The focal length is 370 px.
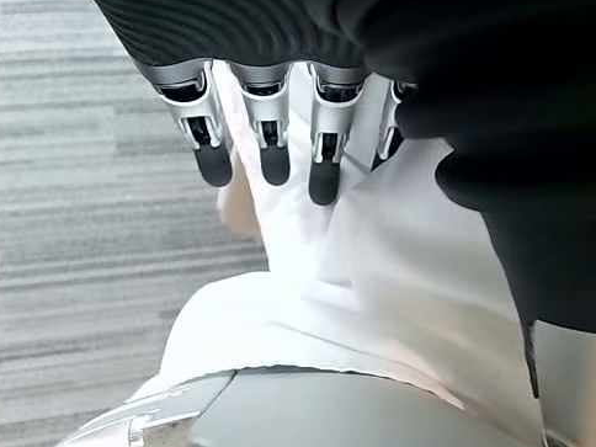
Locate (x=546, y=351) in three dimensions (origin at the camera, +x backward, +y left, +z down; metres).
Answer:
(-0.071, -0.050, 0.026)

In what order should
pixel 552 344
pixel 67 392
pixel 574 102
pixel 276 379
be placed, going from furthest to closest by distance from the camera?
pixel 67 392 → pixel 276 379 → pixel 552 344 → pixel 574 102

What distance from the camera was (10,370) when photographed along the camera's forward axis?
1.713 feet

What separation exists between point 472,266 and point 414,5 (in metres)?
0.096

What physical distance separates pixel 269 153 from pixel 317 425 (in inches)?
4.26

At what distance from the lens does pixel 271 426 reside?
0.092 metres

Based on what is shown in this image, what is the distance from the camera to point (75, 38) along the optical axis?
2.238 ft

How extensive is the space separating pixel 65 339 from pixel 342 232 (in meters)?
0.539

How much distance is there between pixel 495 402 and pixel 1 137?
753 millimetres

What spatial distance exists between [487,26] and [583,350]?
2.34 inches

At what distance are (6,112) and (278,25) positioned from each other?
73.3 centimetres

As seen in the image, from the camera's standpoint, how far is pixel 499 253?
2.75 inches

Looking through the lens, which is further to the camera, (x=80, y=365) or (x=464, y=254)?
(x=80, y=365)

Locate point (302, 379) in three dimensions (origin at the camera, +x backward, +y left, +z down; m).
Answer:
(-0.109, -0.001, 0.047)

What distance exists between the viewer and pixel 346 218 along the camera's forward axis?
0.168 meters

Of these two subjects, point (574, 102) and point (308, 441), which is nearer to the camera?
point (574, 102)

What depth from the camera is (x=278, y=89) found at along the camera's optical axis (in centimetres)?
13.6

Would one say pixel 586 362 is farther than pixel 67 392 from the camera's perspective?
No

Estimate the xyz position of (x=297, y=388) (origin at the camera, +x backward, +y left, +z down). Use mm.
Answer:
(-105, 0, 48)

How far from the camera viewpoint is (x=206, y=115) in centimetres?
13.6

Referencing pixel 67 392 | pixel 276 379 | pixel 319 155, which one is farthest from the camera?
pixel 67 392

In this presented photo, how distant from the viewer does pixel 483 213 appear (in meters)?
0.066

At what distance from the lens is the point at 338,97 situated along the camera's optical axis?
0.129 meters
